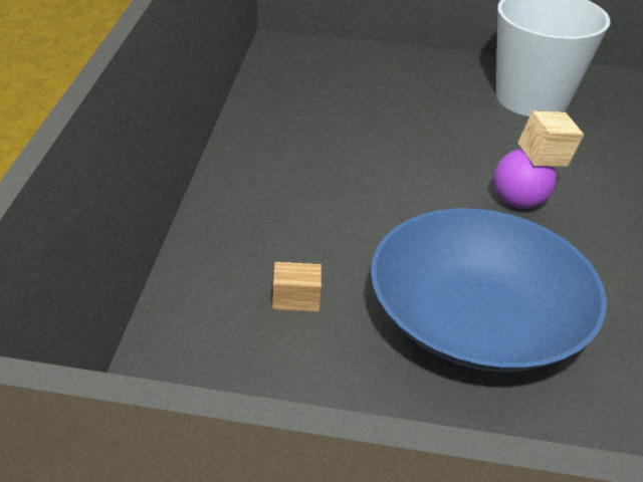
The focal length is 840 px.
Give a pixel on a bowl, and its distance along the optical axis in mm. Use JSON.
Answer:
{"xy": [488, 289], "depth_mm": 544}

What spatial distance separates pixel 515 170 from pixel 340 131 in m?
0.156

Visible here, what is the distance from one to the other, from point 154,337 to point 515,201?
0.888ft

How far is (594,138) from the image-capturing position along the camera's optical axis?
2.285 feet

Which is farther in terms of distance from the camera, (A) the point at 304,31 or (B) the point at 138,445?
(A) the point at 304,31

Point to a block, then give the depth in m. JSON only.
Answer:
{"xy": [296, 286], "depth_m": 0.511}

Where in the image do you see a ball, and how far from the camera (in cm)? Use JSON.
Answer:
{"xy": [523, 181], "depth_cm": 59.0}

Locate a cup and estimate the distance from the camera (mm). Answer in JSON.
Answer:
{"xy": [545, 58], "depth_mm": 672}

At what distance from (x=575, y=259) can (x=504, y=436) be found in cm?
29.8

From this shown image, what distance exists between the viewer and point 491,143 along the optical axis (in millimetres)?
683

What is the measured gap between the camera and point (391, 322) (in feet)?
1.711

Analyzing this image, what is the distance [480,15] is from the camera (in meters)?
0.778

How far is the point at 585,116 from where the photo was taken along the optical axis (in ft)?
2.365

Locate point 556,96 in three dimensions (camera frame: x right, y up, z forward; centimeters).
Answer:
(19.2, 11.8, 70.1)

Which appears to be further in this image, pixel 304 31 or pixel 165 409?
pixel 304 31

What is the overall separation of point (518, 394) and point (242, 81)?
38.5 cm

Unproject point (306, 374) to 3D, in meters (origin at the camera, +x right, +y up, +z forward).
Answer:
(-0.008, -0.077, 0.486)

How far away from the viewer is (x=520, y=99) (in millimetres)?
709

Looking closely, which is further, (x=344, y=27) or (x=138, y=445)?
(x=344, y=27)

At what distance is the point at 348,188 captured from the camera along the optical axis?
0.625 m

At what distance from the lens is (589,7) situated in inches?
27.91
